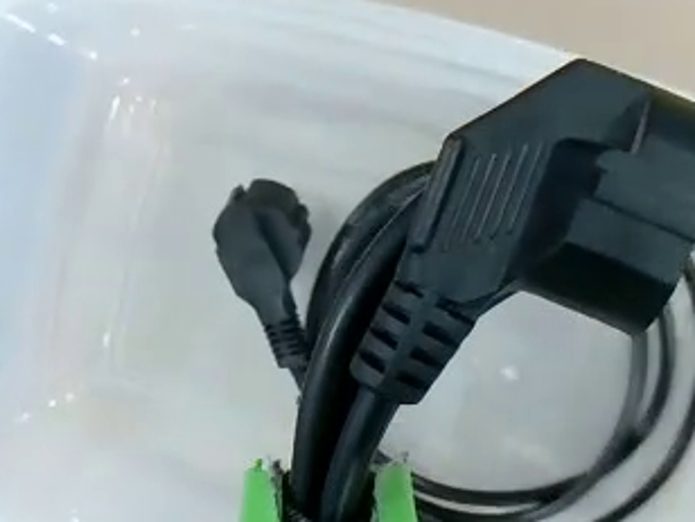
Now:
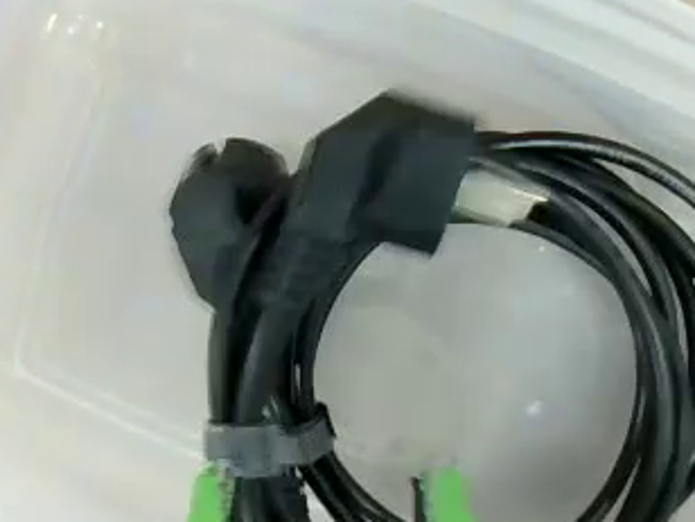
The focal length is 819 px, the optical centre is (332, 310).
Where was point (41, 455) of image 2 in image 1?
[124, 441]
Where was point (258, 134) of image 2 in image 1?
[277, 176]
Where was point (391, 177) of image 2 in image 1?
moved
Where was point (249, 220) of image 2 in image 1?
[266, 233]
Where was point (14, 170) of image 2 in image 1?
[94, 217]
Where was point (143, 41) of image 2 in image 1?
[186, 111]
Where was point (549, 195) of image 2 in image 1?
moved
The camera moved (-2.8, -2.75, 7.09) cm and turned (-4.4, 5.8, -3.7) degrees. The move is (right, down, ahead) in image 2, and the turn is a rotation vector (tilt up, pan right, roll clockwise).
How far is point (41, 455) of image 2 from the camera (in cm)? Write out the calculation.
Match in image 1: (124, 441)
Lens distortion: too large to triangulate
Depth by eye: about 27.9 cm
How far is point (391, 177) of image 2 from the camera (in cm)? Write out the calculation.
Match in image 1: it moved, so can't triangulate
Depth by eye: about 18.5 cm
